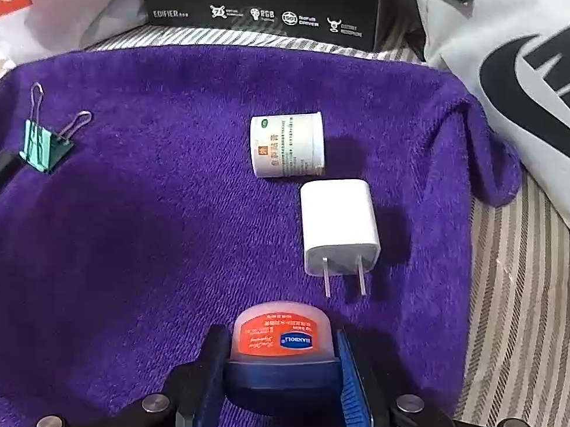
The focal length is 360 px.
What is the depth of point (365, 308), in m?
0.132
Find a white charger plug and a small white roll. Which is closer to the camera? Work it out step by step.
White charger plug: at (338, 228), depth ≈ 12.3 cm
Small white roll: at (287, 144), depth ≈ 14.6 cm
Depths: 12.3 < 14.6
Closer: white charger plug
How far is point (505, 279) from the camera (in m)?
0.140
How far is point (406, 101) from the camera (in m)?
0.155
